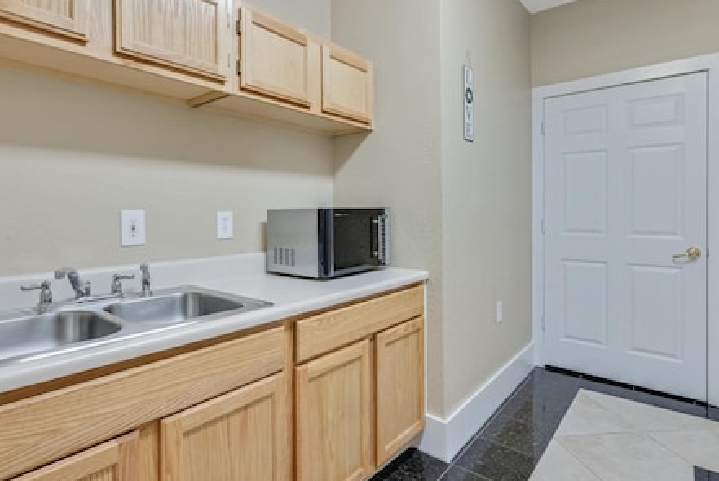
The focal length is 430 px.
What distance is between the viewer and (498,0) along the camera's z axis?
8.42 feet

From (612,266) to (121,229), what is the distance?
288 centimetres

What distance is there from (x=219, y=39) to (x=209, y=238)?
802 mm

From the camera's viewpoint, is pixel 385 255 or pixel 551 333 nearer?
pixel 385 255

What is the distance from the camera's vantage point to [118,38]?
3.90ft

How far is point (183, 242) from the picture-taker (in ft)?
5.57

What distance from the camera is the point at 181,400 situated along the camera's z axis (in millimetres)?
1074

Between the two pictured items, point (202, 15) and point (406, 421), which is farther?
point (406, 421)

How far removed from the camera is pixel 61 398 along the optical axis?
2.82ft

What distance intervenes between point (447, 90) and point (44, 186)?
5.54ft

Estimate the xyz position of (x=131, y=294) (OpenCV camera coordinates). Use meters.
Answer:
(-0.82, 0.19, 1.49)

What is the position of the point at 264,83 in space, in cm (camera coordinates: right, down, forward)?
(-38, -62, 162)

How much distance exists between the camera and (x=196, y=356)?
43.4 inches

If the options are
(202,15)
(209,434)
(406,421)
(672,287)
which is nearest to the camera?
(209,434)

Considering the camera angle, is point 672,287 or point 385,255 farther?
point 672,287

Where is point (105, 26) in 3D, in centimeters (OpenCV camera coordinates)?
(-75, -63, 117)

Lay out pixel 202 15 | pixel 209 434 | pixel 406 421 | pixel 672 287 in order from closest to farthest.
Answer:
pixel 209 434
pixel 202 15
pixel 406 421
pixel 672 287

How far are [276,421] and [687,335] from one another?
8.49 ft

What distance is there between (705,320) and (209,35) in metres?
3.05

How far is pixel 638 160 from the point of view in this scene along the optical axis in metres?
2.77

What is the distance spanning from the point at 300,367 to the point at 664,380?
249 centimetres

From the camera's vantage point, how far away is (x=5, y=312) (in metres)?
1.21

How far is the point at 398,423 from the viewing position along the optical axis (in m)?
1.90
